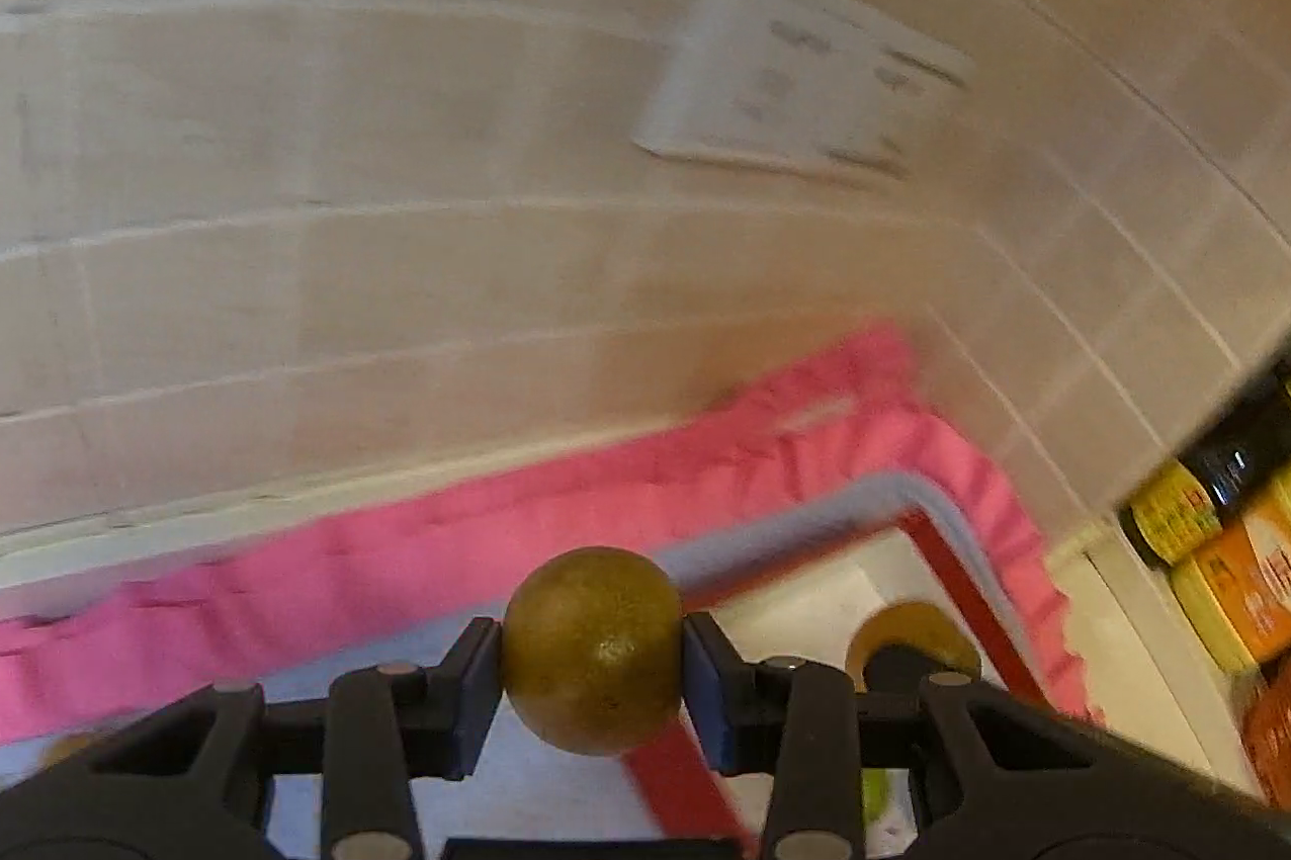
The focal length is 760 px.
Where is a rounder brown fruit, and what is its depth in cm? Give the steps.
Pixel: (596, 622)
Opposite edges: (590, 754), (593, 547)
Span in pixels = √((593 − 590)² + (754 − 547)²) = 207 px
Real span ≈ 3.8 cm
Distance from the camera = focal length × real span ÷ span in pixels = 760 × 3.8 ÷ 207 = 14.0 cm
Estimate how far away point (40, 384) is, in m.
0.21
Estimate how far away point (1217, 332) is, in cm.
31.8
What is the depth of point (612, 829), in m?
0.31
